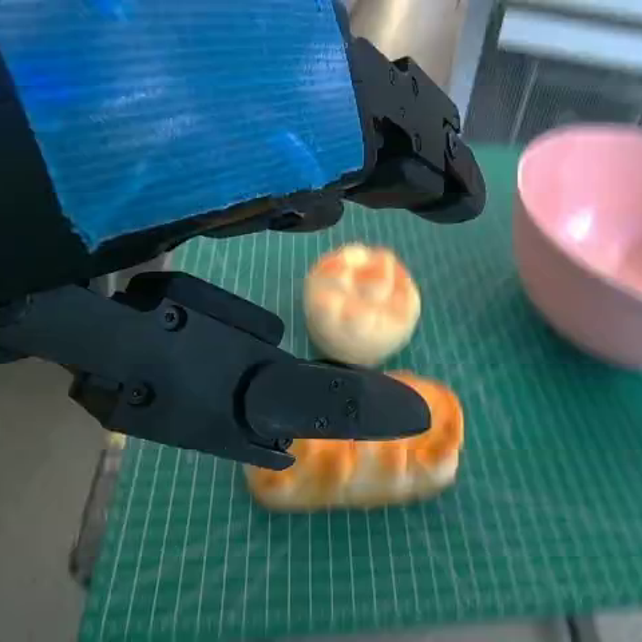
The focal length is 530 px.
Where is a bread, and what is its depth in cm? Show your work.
Location: (361, 297)
Endpoints: (305, 305), (419, 305)
Size in the image = 419 - 305 = 114 px
Physical size: about 7.0 cm
Distance from the camera = focal length * physical size / size in the image = 530 * 7.0 / 114 = 32.5 cm
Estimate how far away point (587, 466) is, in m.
0.302
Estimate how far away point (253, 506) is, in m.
0.262
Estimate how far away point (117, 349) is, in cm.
7.8
